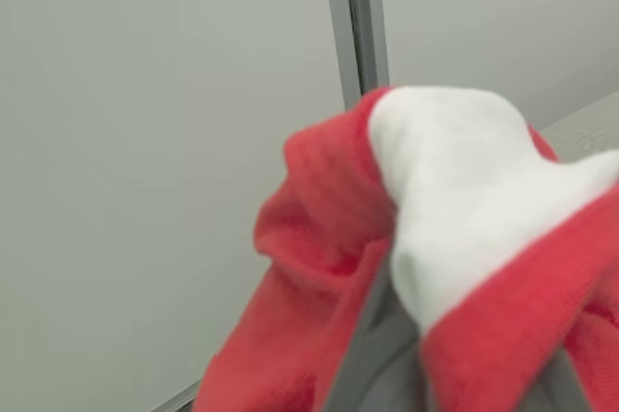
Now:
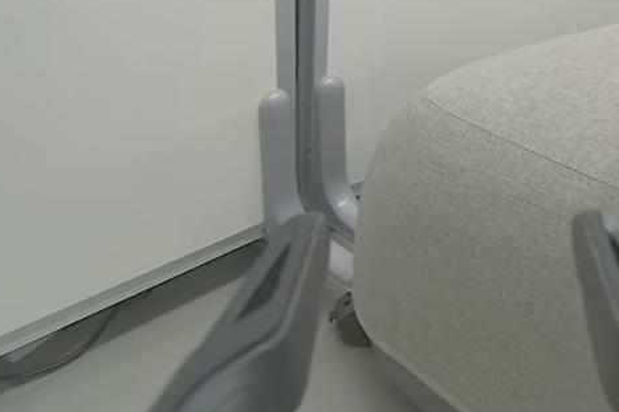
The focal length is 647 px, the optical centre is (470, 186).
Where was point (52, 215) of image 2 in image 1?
[188, 308]
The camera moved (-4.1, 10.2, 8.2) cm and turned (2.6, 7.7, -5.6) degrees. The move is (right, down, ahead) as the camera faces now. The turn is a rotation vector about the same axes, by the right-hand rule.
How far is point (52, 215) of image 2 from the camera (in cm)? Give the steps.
In image 1: (188, 308)
Lens distortion: too large to triangulate
Depth by eye ≈ 55.8 cm
